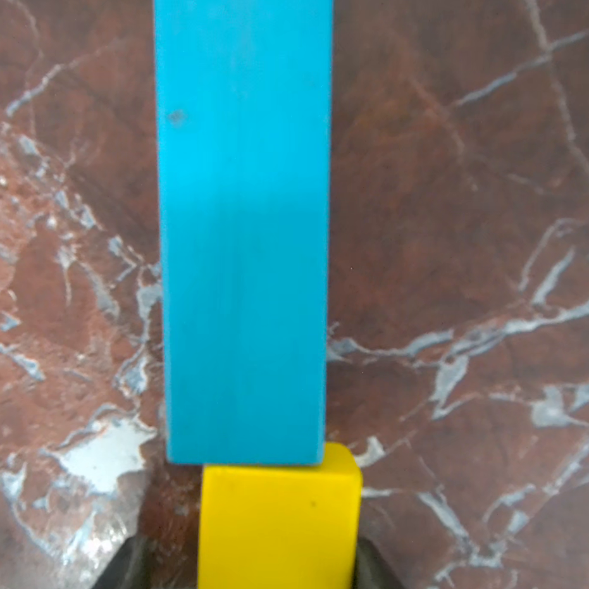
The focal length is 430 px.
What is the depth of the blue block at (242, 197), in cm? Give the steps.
True size ≈ 2.9 cm
Opposite edges: (159, 197), (328, 197)
Size in pixels = 328 - 159 = 169 px
Distance = focal length * true size / size in pixels = 430 * 2.9 / 169 = 7.4 cm
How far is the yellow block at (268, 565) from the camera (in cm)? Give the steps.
True size ≈ 2.9 cm
Opposite edges: (198, 562), (352, 569)
Size in pixels = sqrt((352 - 198)^2 + (569 - 562)^2) = 154 px
Distance = focal length * true size / size in pixels = 430 * 2.9 / 154 = 8.1 cm
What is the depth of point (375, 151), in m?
0.09
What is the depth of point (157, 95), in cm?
7.2
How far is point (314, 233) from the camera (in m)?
0.07
